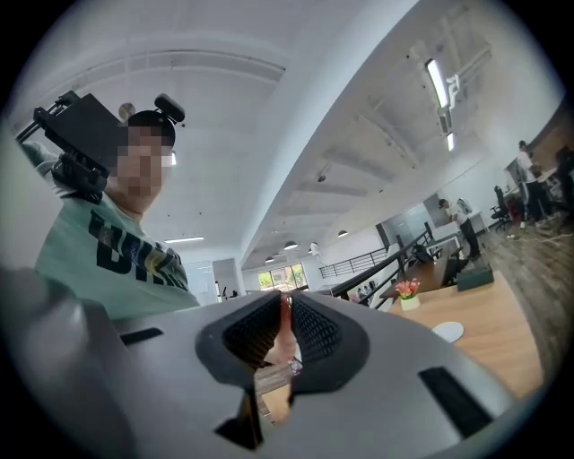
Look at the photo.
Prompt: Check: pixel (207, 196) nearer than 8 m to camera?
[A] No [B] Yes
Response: [B]

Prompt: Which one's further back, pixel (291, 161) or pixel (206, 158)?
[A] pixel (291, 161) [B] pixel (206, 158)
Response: [B]

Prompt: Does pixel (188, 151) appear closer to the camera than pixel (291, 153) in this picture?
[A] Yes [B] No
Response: [B]

